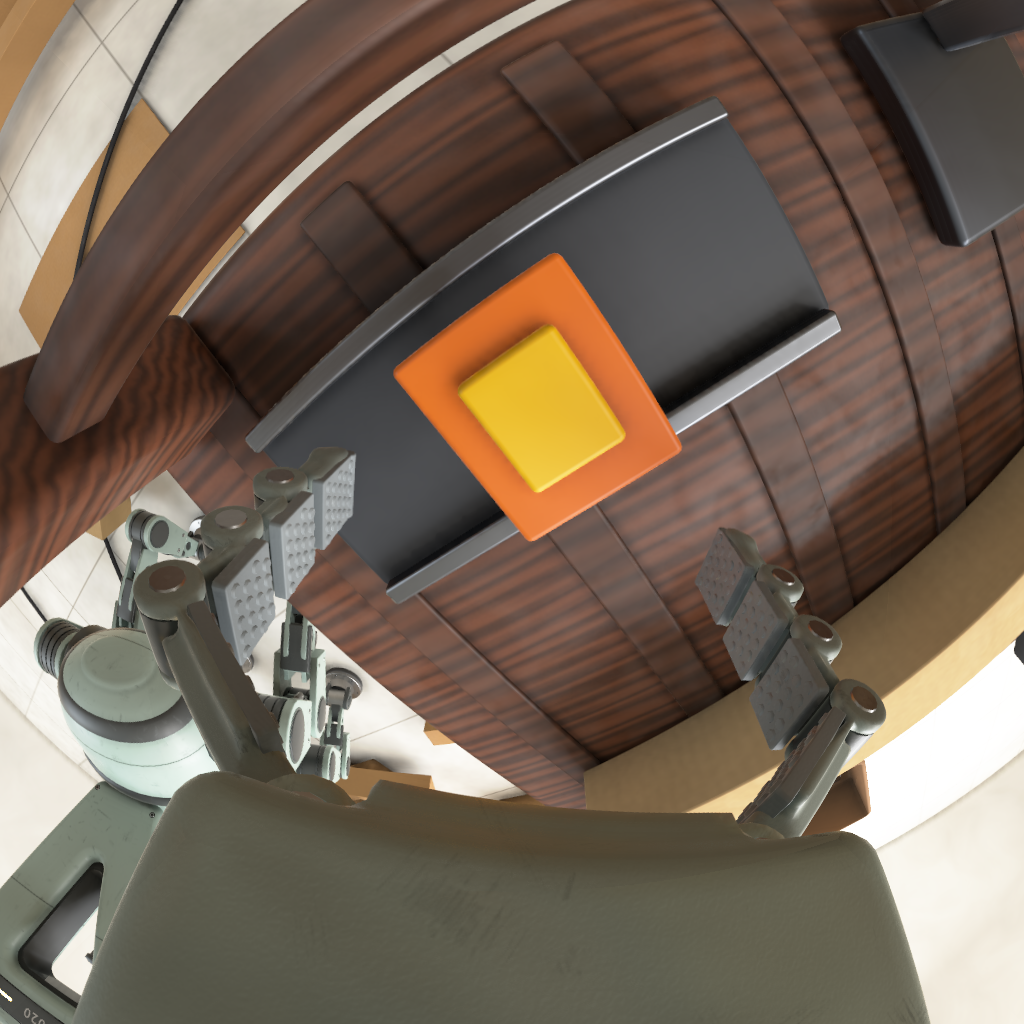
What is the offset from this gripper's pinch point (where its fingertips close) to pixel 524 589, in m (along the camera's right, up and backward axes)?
(-0.001, -0.039, -0.109)

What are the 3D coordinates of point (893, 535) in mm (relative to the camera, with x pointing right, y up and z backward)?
(239, -15, -237)

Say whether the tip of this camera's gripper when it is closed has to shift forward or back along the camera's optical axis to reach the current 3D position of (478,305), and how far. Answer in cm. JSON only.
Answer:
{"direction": "back", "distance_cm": 4.4}

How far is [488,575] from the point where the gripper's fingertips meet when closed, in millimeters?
112

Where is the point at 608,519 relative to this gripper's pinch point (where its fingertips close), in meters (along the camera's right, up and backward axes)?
(0.040, -0.001, -0.086)

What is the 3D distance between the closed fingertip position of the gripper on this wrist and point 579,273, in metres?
0.091

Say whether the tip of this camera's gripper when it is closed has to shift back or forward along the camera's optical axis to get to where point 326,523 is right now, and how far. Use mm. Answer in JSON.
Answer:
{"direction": "back", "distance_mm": 21}

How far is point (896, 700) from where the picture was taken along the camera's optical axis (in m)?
0.204

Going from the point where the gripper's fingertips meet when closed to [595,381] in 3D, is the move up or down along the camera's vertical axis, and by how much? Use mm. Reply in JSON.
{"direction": "up", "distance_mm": 34}

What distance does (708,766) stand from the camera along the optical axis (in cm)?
26.3

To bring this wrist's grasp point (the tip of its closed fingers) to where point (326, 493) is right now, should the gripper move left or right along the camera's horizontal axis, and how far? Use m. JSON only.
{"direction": "left", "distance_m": 0.058}

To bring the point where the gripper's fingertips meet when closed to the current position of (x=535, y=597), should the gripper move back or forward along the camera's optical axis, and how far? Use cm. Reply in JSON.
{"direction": "forward", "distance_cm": 11.2}

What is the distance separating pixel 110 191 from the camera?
1.686 feet

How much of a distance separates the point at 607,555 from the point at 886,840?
324.7 cm

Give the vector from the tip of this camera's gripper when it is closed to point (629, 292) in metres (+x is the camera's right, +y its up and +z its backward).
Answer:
(0.035, 0.083, -0.012)

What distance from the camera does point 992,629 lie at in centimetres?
18.1

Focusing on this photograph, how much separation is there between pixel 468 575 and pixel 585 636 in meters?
0.079

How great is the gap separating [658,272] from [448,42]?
110 mm

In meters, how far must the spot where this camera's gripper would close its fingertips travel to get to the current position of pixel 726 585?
0.062

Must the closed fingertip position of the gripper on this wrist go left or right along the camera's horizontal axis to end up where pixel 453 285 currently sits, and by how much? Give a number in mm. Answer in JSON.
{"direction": "left", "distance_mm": 29}
